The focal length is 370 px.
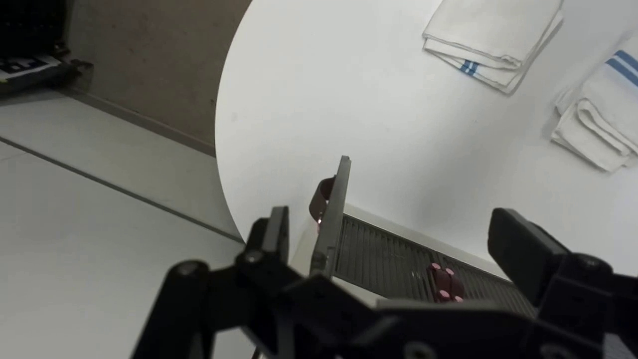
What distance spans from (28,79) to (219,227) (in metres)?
1.082

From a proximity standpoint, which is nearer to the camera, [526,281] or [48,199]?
[526,281]

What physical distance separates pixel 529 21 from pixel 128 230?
3.280 ft

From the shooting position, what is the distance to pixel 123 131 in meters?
1.540

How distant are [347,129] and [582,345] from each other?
0.650 m

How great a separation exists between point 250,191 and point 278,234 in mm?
673

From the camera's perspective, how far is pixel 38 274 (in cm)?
75.9

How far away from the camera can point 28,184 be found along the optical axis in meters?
1.008

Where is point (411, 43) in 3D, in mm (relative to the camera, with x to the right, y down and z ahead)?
(160, -240, 638)

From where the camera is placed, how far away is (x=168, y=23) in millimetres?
1510

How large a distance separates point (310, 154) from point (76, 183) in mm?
786

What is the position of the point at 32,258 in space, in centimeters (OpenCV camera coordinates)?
(-62.2, 16.8, 79.3)

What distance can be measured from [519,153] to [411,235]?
24.8cm

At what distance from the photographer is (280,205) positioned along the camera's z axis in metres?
0.789

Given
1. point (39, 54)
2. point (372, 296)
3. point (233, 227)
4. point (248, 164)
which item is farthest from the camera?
point (39, 54)

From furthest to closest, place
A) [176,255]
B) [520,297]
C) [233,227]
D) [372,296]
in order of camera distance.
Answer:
[233,227]
[176,255]
[520,297]
[372,296]

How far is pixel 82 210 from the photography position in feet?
3.227

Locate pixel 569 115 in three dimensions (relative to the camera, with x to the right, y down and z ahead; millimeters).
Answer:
(402, -104, 588)

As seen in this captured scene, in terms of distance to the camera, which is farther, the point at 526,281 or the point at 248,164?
the point at 248,164

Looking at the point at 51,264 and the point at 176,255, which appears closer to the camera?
the point at 51,264

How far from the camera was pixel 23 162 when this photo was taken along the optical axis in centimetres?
109.2

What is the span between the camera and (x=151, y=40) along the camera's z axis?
1.556 meters

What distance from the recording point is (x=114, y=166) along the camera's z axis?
1.244 m
